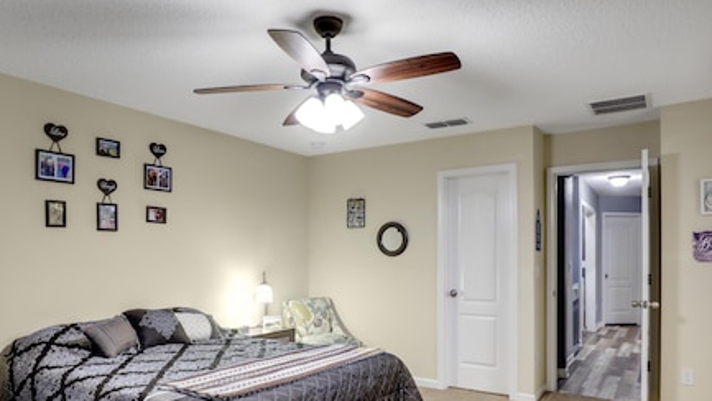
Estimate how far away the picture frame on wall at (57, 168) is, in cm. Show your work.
Edge pixels: (34, 166), (74, 166)
True size ≈ 28.6 cm
Size in pixels = 74 − 34 = 40 px
Focal length ≈ 510 px
Depth = focal length × true size / size in pixels = 510 × 28.6 / 40 = 364.6 cm
